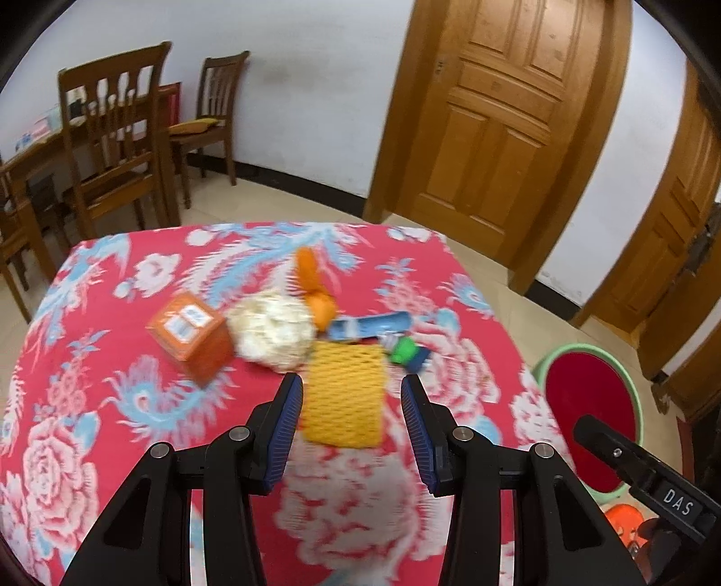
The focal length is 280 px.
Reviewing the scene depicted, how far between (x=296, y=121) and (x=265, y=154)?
333 millimetres

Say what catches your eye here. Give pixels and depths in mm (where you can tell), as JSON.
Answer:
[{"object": "white crumpled wad", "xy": [273, 329], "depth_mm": 181}, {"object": "yellow foam net", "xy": [345, 397]}, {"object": "red flowered tablecloth", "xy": [113, 397]}, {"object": "orange carton", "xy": [192, 336], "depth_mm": 155}, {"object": "blue wrapper", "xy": [370, 324], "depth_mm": 239}]

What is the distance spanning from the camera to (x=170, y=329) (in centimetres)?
15.4

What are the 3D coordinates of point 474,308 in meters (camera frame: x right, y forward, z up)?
(0.140, 0.304, 0.000)

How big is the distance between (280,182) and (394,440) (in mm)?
1731

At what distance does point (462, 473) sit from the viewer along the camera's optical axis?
64 mm

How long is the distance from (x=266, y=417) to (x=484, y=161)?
5.014 feet

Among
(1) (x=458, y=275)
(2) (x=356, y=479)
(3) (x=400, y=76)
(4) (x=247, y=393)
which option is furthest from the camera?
(3) (x=400, y=76)

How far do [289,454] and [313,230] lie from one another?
0.274 meters

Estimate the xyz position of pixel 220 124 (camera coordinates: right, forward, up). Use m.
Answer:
(-0.832, 1.304, 1.142)

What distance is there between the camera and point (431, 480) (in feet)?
0.220

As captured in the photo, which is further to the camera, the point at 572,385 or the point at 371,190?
the point at 371,190

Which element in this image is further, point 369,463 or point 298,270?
point 298,270

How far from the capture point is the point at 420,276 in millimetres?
326

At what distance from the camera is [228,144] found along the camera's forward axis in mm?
1375

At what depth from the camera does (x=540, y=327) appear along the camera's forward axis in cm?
117.1

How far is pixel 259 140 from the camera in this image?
1.443 meters

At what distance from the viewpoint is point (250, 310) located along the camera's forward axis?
19.0cm
